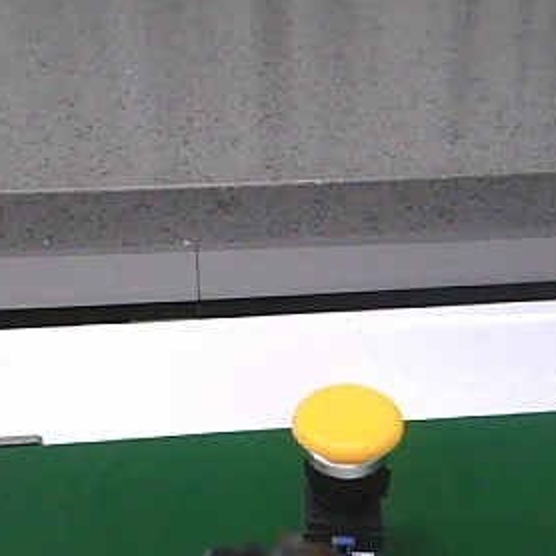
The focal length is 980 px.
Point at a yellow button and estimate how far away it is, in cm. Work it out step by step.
Position in the image: (349, 421)
Edges: (293, 424), (403, 424)
Size in pixels = 403 - 293 = 110 px
Real size: about 3.8 cm
Depth = focal length * real size / size in pixels = 980 * 3.8 / 110 = 33.9 cm
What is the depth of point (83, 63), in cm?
73.6
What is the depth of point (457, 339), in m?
0.622
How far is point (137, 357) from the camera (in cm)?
60.5
